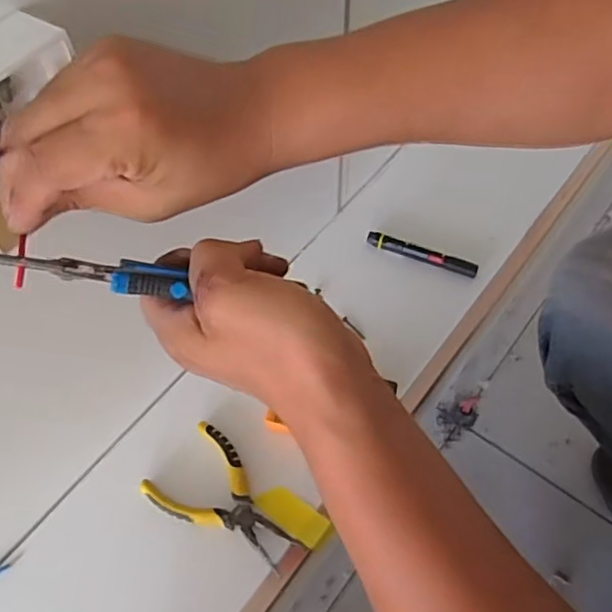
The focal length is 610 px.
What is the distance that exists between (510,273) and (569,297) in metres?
0.20

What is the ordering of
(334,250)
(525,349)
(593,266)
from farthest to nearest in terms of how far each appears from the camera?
(525,349) > (334,250) > (593,266)

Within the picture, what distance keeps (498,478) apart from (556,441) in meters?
0.09

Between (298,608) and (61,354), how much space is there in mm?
411

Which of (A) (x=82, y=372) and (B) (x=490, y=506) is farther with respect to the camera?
(B) (x=490, y=506)

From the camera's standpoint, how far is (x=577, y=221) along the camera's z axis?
0.95 metres

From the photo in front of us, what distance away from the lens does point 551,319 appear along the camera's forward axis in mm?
530

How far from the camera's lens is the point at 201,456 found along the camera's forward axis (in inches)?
23.27

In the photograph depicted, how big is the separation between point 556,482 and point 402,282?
13.19 inches

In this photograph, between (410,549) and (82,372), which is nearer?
(410,549)

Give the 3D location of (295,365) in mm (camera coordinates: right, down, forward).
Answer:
(-4, 27, 268)

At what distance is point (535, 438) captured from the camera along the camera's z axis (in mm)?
793

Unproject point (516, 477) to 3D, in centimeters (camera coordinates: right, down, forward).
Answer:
(27.3, 22.5, 77.4)

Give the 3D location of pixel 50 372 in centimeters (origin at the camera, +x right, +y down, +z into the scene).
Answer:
(-25.9, 7.0, 61.9)

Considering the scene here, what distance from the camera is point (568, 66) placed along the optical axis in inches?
12.22

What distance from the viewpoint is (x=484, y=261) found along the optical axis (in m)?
0.70

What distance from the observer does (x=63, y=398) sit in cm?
61.5

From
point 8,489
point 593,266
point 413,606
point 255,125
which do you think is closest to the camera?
point 413,606

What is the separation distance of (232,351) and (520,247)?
1.693ft

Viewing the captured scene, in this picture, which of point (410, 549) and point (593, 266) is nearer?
point (410, 549)

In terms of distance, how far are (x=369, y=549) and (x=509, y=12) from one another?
0.27 metres

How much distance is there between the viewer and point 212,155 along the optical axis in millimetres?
290

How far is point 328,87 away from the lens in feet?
1.02
